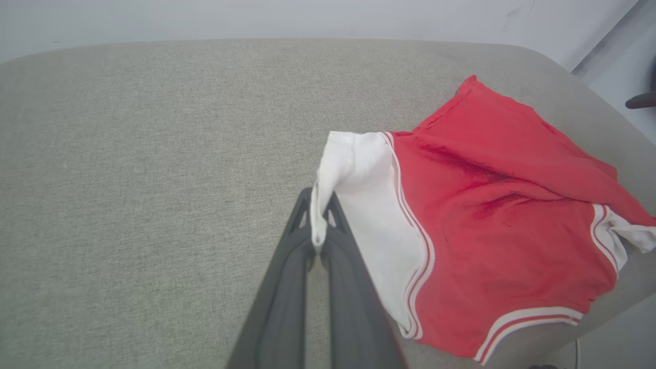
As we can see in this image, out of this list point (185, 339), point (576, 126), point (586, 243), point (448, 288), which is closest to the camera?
point (185, 339)

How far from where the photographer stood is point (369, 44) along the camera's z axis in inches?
17.45

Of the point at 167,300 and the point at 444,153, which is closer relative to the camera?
the point at 167,300

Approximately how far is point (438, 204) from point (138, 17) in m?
0.631

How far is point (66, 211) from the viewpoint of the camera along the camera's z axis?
0.201 m

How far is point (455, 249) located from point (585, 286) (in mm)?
145

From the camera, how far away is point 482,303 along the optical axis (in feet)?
0.673

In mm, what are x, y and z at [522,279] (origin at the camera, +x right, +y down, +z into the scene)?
(187, 98, 230)

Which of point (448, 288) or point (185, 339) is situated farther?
point (448, 288)

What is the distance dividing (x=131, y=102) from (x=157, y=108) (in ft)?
0.113

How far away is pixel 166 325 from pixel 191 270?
40 millimetres

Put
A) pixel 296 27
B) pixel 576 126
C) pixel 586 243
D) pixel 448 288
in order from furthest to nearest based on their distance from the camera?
pixel 296 27
pixel 576 126
pixel 586 243
pixel 448 288

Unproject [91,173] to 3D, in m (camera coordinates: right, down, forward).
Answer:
(-0.218, -0.003, 0.223)

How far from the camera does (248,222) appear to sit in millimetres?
219

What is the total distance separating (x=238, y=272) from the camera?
0.650 ft

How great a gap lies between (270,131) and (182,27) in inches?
16.58

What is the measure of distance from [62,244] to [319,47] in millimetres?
402

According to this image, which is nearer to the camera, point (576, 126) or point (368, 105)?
point (368, 105)

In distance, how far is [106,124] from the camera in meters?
0.257

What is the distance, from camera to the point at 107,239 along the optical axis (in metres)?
0.194

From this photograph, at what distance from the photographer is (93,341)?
0.161 metres

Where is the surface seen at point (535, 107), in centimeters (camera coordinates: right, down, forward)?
(33.7, -11.1, 39.1)

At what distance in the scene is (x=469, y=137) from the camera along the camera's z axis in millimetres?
311
